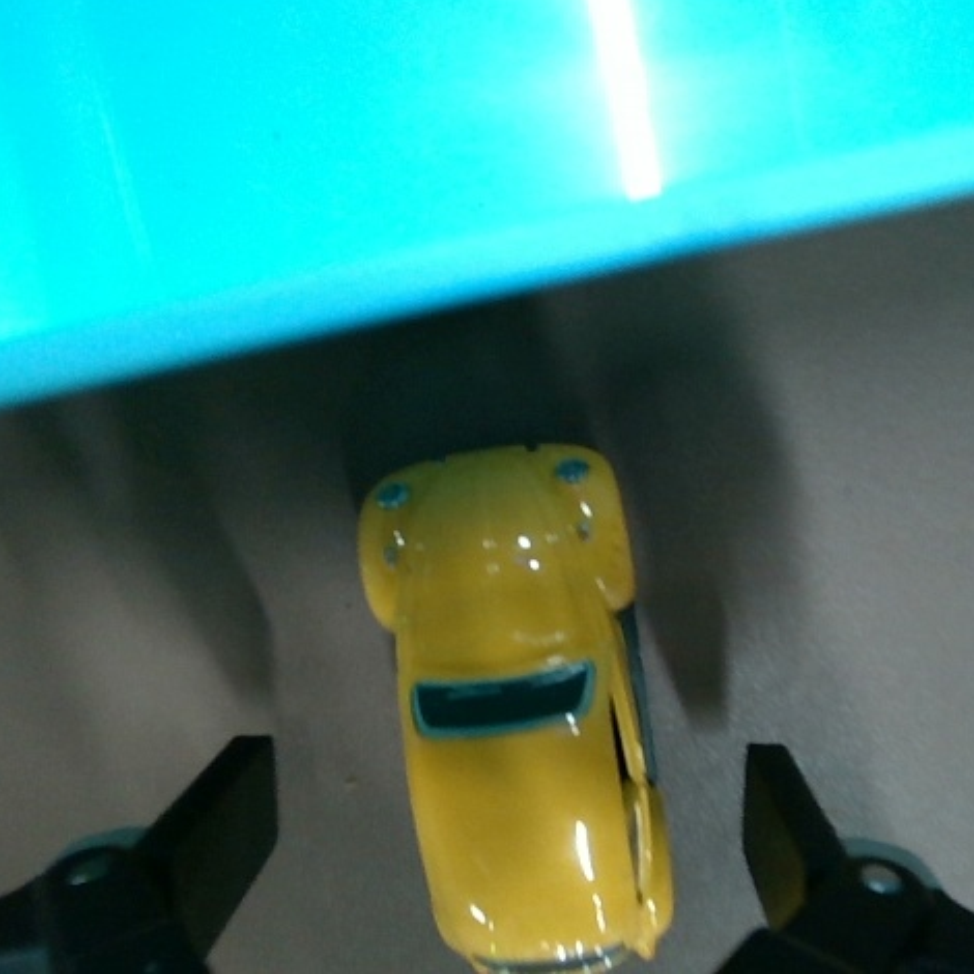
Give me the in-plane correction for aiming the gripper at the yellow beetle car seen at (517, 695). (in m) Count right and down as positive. [0.00, -0.03]
